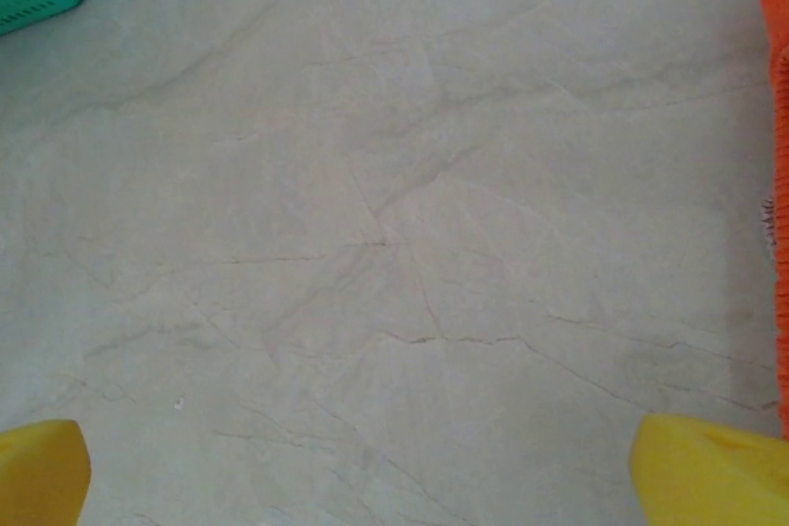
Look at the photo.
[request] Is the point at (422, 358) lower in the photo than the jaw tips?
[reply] No.
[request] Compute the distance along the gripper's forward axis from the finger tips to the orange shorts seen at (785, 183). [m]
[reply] About 0.092 metres.
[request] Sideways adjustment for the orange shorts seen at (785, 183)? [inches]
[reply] 5.3 inches right.
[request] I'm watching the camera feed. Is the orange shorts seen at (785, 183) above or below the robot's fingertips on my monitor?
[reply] Above.
